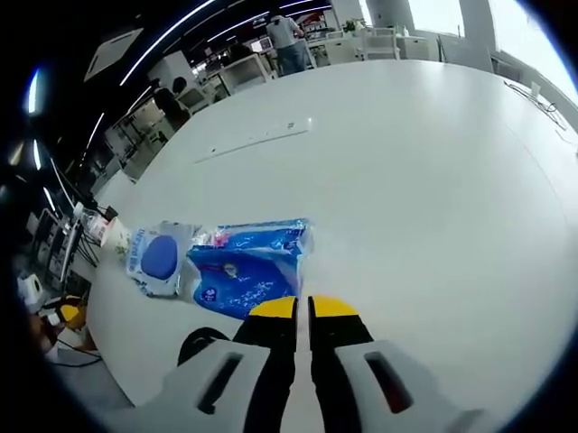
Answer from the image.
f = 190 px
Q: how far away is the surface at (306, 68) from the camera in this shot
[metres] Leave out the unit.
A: 2.086
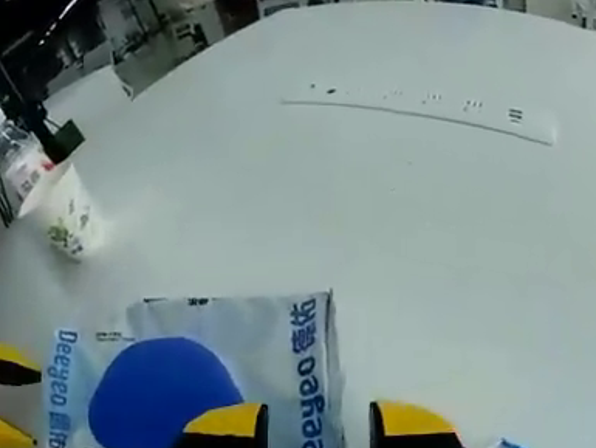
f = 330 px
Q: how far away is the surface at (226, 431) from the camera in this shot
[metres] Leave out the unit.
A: 0.075
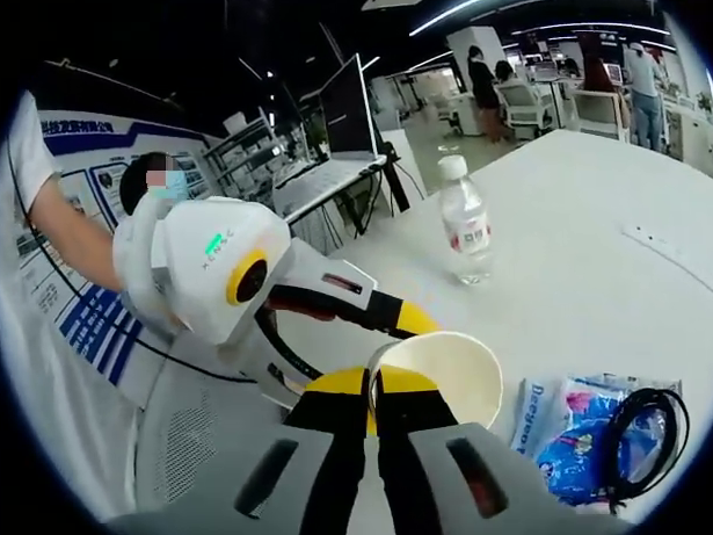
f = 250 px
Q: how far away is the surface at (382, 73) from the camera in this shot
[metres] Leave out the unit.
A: 3.718
